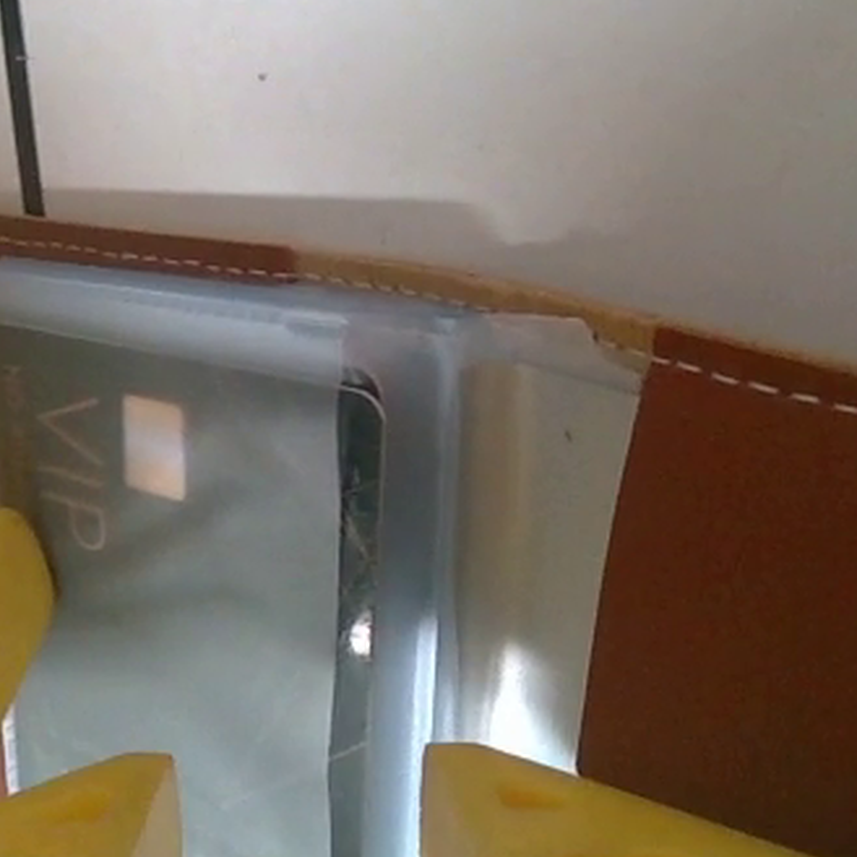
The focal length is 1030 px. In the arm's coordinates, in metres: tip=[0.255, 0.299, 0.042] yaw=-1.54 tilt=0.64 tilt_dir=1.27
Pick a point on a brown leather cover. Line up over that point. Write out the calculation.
Brown leather cover: at (853, 665)
Going straight down, the gripper lands at: (398, 710)
Gap right in the picture ≈ 0.041 m
Gap up in the picture ≈ 0.018 m
Picture right, in the arm's axes = (cos(yaw), sin(yaw)) = (cos(-1.54), sin(-1.54)) = (0.031, -1.000)
Picture up, in the arm's axes = (-sin(yaw), cos(yaw)) = (1.000, 0.031)
Move = gap right × picture right + gap up × picture up = 0.041 × (0.031, -1.000) + 0.018 × (1.000, 0.031) = (0.019, -0.040) m
Target = tip + move = (0.255, 0.299) + (0.019, -0.040) = (0.274, 0.259) m
Length of the move = √(0.019² + (-0.040)²) = 0.044 m
Lined up before the move (within 0.02 m)? 0.044 ≥ 0.02, so no
